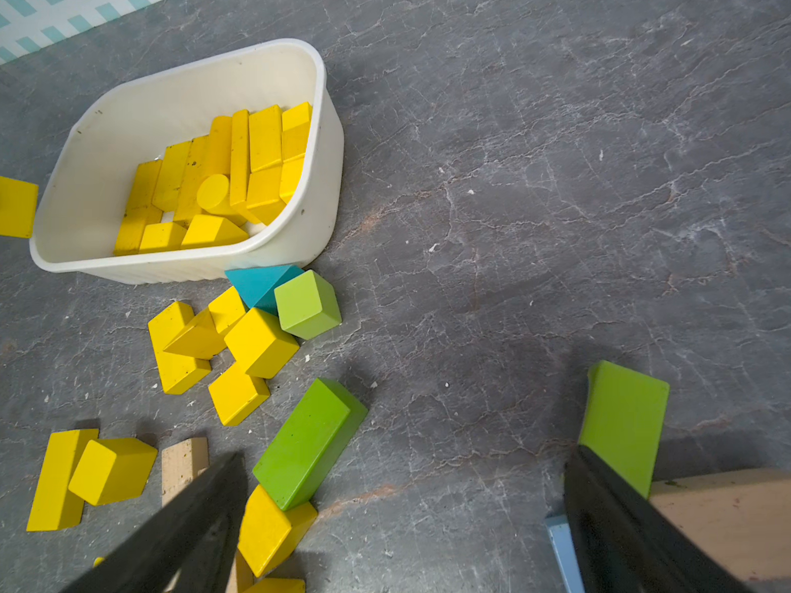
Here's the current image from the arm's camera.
If this photo were rotated 90 degrees clockwise, would the green block at 625,421 be above or below the held cube at 0,201?

below

If the green block at 625,421 slid into the tan block at 753,521, which way would the tan block at 753,521 get knocked from the camera's view, left or right?

right

With the least rotation, the arm should get the tan block at 753,521 off the edge of the image. Should the camera yaw right or left?

left

Turned upside down, would this picture show the held cube at 0,201 on the gripper's right?

yes

If the two objects were slid sideways until they lined up along the camera's line of sight, which would be blocked from view, the tan block at 753,521 or the held cube at 0,201?

the held cube

